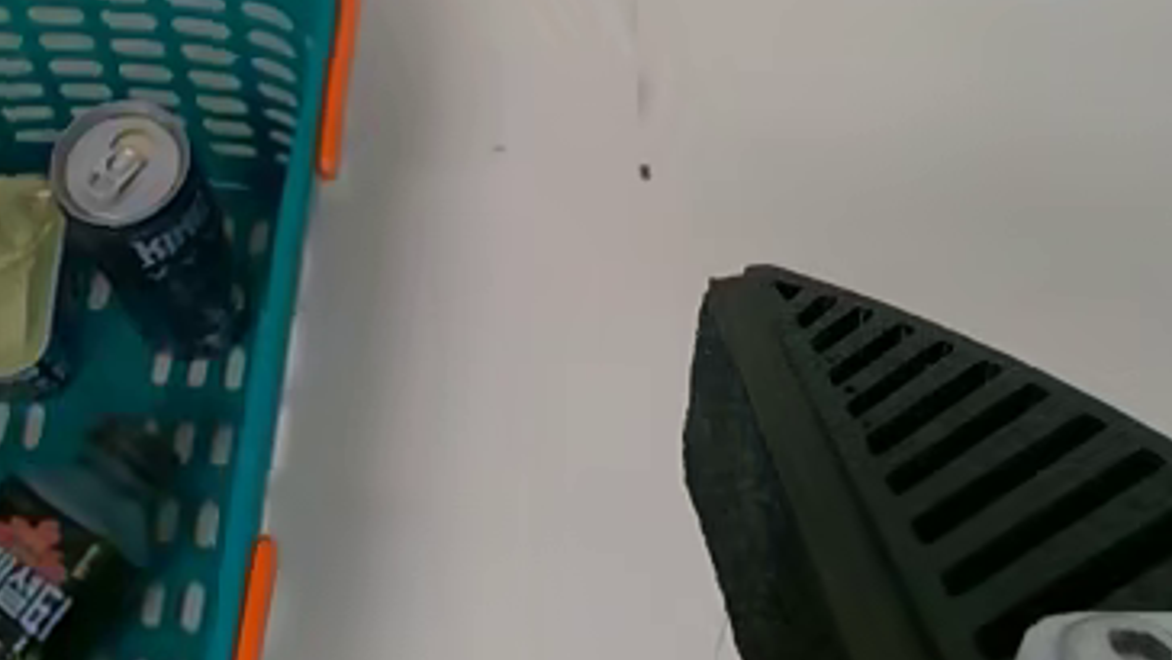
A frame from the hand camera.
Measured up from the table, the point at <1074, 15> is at 0.0cm.
